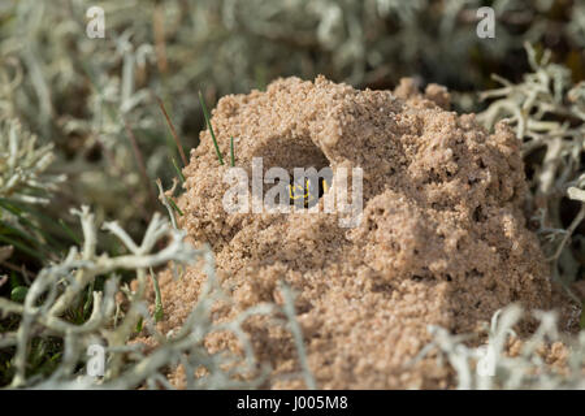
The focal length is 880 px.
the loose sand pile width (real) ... 3.8 cm
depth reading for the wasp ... 9.9 cm
